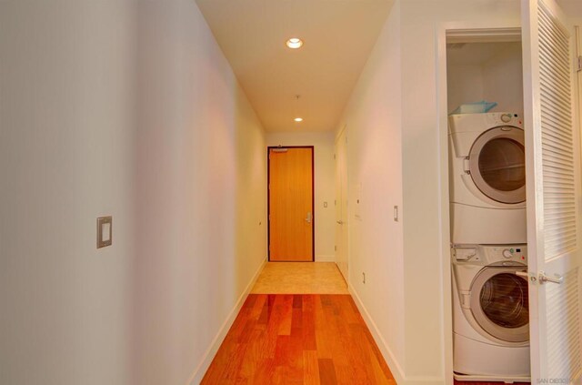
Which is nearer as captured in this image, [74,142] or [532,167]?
[74,142]

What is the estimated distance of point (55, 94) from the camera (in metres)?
0.82

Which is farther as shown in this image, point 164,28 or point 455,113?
point 455,113

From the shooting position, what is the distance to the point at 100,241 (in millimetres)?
981

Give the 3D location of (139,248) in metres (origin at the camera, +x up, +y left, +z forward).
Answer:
(-0.24, 0.66, 1.21)

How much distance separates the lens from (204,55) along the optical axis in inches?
80.3

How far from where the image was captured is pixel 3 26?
675 mm

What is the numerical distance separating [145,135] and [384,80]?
1724 mm

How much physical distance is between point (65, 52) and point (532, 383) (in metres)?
2.20

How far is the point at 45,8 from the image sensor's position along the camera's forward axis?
2.56 feet

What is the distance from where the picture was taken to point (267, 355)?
2.14 m

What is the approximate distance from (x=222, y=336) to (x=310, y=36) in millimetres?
2568

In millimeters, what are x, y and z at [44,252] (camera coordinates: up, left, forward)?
(-166, 682, 772)

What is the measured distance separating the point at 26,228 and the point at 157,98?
87 cm

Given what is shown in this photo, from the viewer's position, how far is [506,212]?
181 cm

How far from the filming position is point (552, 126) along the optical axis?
138 centimetres

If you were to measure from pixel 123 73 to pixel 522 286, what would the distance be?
2.58m

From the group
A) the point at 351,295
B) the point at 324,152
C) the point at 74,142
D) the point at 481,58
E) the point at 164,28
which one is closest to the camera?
the point at 74,142

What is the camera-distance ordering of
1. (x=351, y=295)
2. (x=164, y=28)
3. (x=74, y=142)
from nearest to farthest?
(x=74, y=142), (x=164, y=28), (x=351, y=295)

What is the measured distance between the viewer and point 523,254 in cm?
181

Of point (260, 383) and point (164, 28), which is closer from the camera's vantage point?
point (164, 28)

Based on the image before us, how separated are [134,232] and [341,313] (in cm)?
239

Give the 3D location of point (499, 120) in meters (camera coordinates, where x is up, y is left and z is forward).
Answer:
(0.47, -1.36, 1.82)
